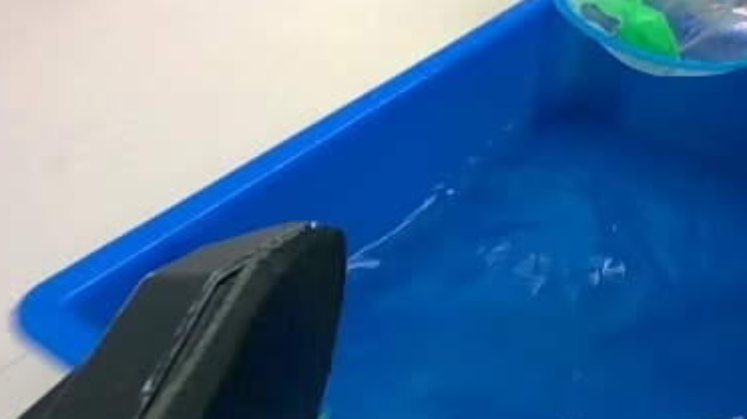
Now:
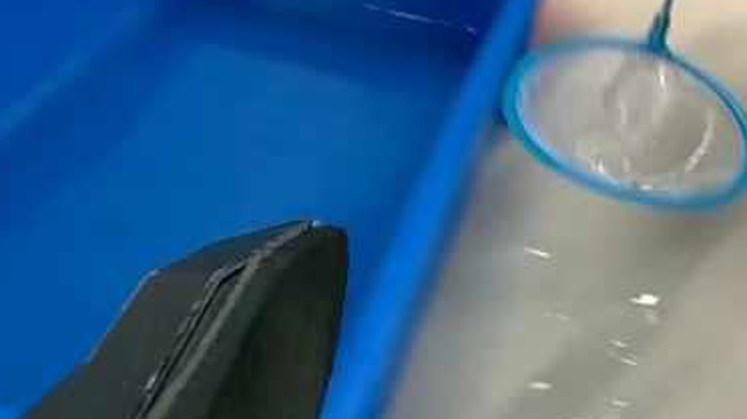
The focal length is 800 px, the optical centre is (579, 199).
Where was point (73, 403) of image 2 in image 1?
on the gripper
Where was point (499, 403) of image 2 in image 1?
out of view
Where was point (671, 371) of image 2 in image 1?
out of view
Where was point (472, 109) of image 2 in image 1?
out of view
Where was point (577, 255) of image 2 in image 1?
out of view
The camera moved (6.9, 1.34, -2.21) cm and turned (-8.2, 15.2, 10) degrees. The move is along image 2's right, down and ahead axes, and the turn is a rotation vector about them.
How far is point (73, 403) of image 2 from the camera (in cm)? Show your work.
In image 1: it moves with the camera, so can't triangulate
Depth ≈ 5.7 cm
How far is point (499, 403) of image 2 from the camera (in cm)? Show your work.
In image 1: out of view, so can't triangulate
Depth ≈ 26.4 cm
